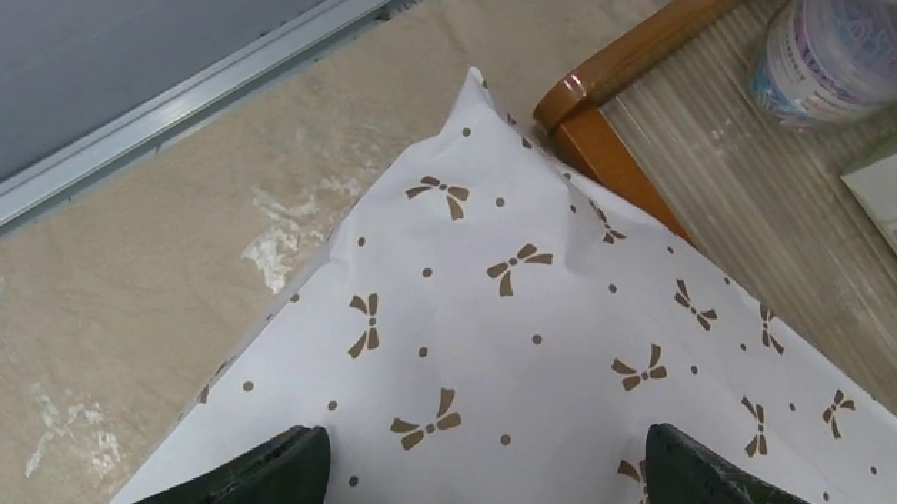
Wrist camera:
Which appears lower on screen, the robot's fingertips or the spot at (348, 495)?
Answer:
In the picture, the spot at (348, 495) appears lower than the robot's fingertips.
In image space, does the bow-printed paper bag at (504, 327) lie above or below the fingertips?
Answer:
The bow-printed paper bag at (504, 327) appears above the fingertips in the shot.
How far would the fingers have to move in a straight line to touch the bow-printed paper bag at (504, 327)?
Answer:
Distance is 3 cm.
